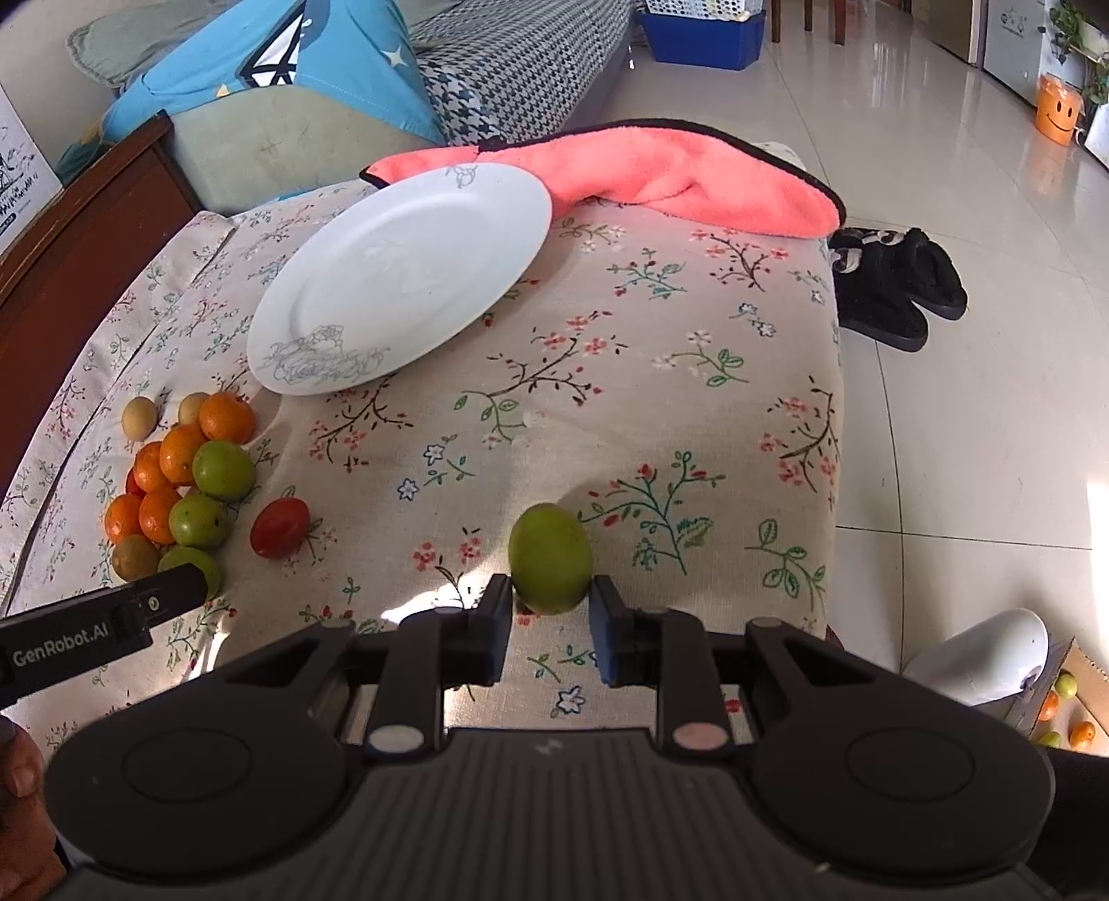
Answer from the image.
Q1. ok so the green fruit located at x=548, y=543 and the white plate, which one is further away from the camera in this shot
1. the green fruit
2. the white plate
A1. 2

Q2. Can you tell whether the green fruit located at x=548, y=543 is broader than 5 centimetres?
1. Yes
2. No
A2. 2

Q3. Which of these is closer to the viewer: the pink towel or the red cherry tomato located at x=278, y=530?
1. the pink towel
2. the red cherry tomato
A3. 2

